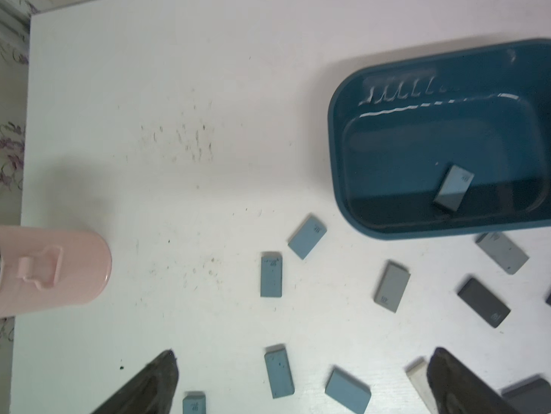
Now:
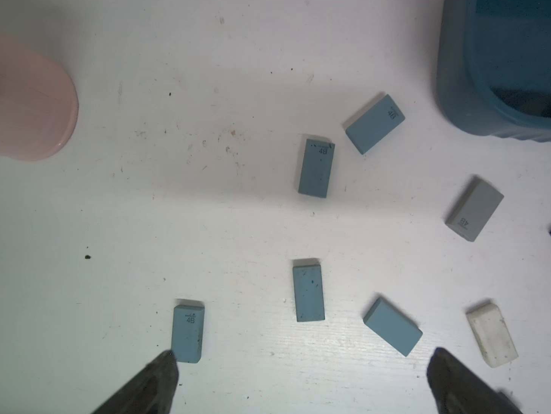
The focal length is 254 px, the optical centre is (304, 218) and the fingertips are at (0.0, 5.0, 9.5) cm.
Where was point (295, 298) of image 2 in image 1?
[269, 379]
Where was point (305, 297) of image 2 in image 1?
[276, 377]
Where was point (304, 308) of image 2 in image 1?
[277, 386]
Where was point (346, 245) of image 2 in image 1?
[302, 329]
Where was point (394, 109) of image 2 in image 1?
[318, 225]
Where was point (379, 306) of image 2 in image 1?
[333, 376]
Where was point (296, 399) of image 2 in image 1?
out of view
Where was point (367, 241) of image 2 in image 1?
[317, 324]
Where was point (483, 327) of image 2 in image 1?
[418, 383]
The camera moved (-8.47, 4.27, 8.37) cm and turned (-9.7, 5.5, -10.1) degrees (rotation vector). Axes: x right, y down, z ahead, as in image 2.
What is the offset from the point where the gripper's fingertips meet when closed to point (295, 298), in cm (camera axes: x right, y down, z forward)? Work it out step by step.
Same point in image 1: (269, 379)
Lens distortion: small
With the camera's turn undone = (269, 379) rotated by (9.7, -5.5, 10.1) degrees = (225, 317)
Disparity in x = 225 - 295 = -70 px
Pixels from centre = 225 - 304 = -79 px
Depth = (focal length × move right - pixels from centre × move ahead) / disparity = (254 × (-8.47) - (-79) × 8.37) / (-70) = (-2151.38 - (-661.23)) / (-70) = -1490.15 / (-70) = 21.3 cm
Right of the camera ≈ -0.8 cm
Down from the camera ≈ 6.3 cm
Offset = (right, down, depth) - fingertips = (-0.8, 6.3, 21.3) - (0.0, 5.0, 9.5) = (-0.8, 1.3, 11.8) cm
Between the fingers? no
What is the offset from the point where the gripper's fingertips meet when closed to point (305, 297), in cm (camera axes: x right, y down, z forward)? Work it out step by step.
Same point in image 1: (276, 377)
Lens distortion: small
With the camera's turn undone = (276, 377) rotated by (9.7, -5.5, 10.1) degrees = (232, 316)
Disparity in x = 232 - 305 = -73 px
Pixels from centre = 232 - 304 = -72 px
Depth = (focal length × move right - pixels from centre × move ahead) / disparity = (254 × (-8.47) - (-72) × 8.37) / (-73) = (-2151.38 - (-602.64)) / (-73) = -1548.74 / (-73) = 21.2 cm
Right of the camera ≈ 0.1 cm
Down from the camera ≈ 6.1 cm
Offset = (right, down, depth) - fingertips = (0.1, 6.1, 21.2) - (0.0, 5.0, 9.5) = (0.1, 1.1, 11.7) cm
Between the fingers? no
